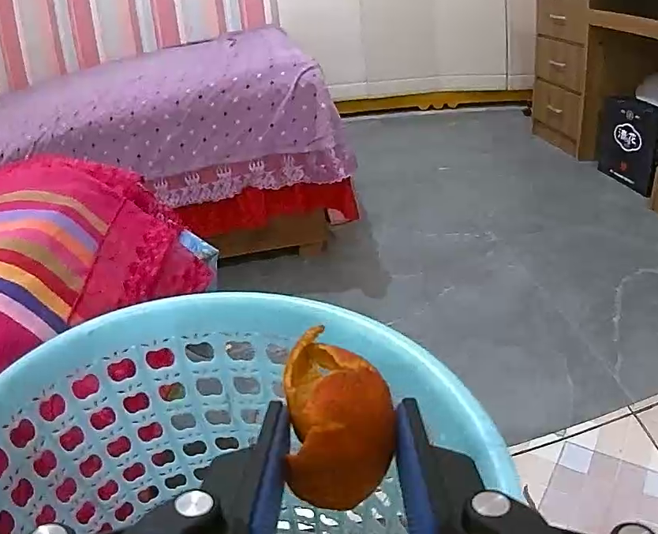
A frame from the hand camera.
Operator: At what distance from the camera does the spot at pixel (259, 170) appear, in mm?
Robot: Around 1059mm.
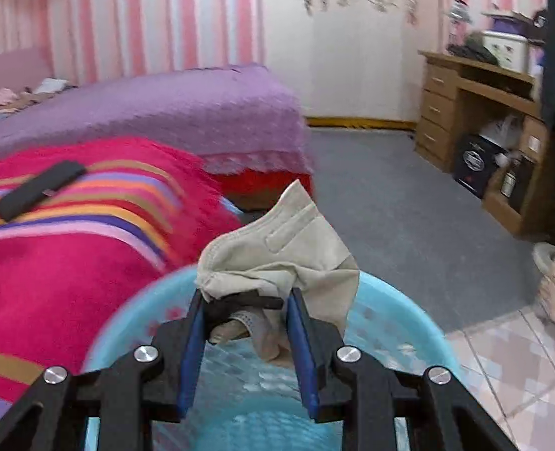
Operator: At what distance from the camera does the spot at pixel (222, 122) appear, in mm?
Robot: Around 1001mm.
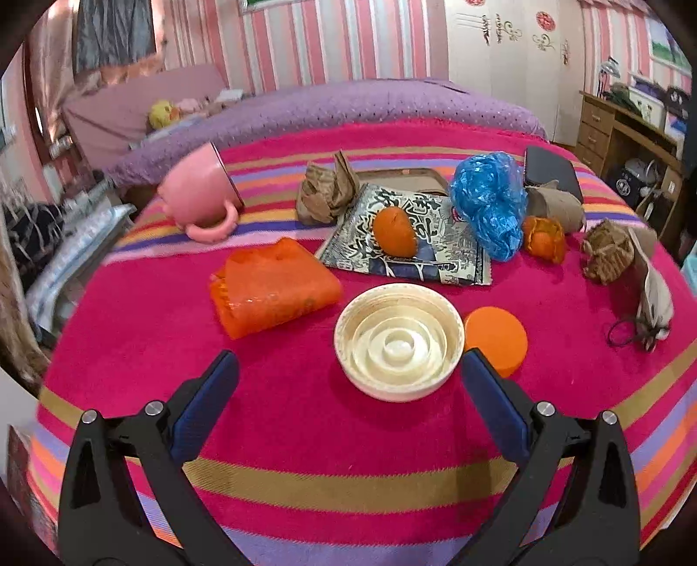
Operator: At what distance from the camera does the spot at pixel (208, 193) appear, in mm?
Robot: Around 212mm.
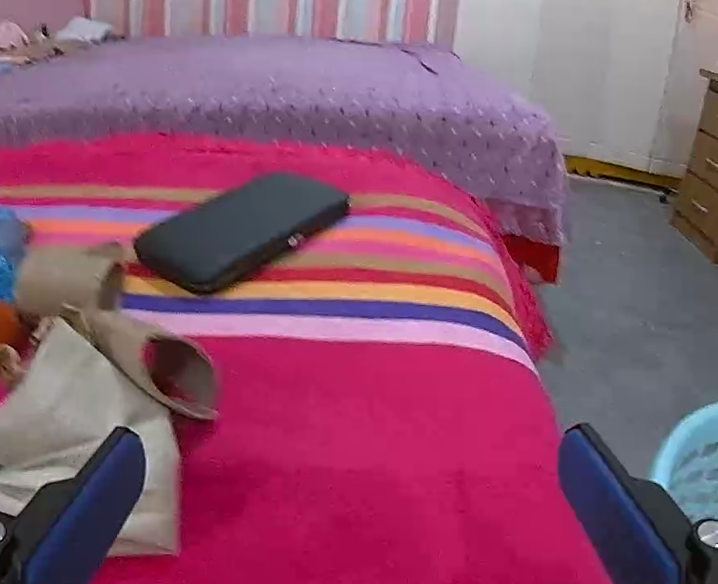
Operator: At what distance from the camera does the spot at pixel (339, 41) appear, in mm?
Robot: Around 2186mm.
